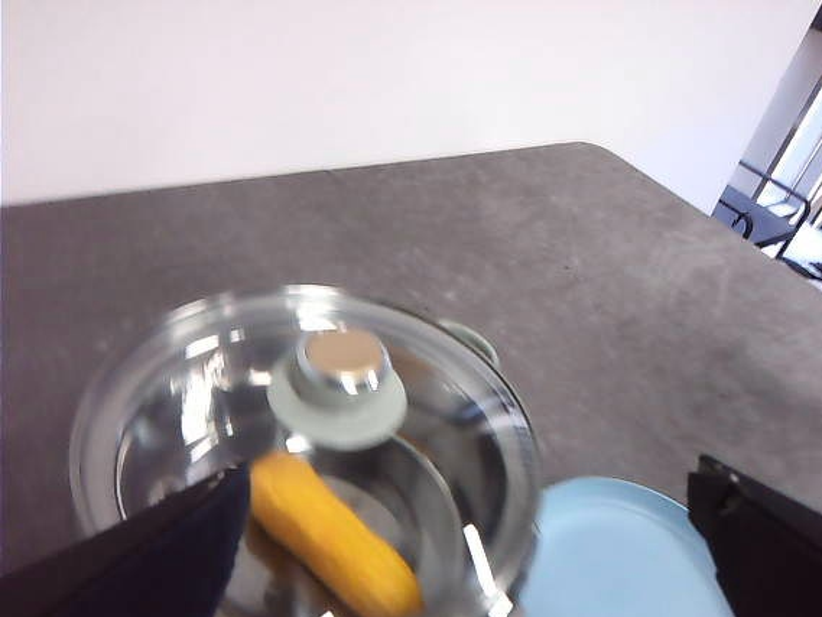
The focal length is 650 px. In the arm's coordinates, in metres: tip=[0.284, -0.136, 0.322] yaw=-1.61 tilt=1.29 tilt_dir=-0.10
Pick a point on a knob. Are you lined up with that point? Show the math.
Knob: pixel (338, 379)
Spot straight below the gripper: below the image
Offset right in the image ≈ -0.042 m
Offset up in the image ≈ 0.152 m
Image right, in the arm's axes = (cos(yaw), sin(yaw)) = (cos(-1.61), sin(-1.61)) = (-0.039, -0.999)
Image up, in the arm's axes = (-sin(yaw), cos(yaw)) = (0.999, -0.039)
Move = offset right * image right + offset up * image up = -0.042 * (-0.039, -0.999) + 0.152 * (0.999, -0.039) = (0.153, 0.036) m
Goal = tip + move = (0.284, -0.136) + (0.153, 0.036) = (0.437, -0.100) m
Distance to move = sqrt(0.153^2 + 0.036^2) = 0.157 m
Lined up (within 0.02 m)? 0.157 >= 0.02, so no
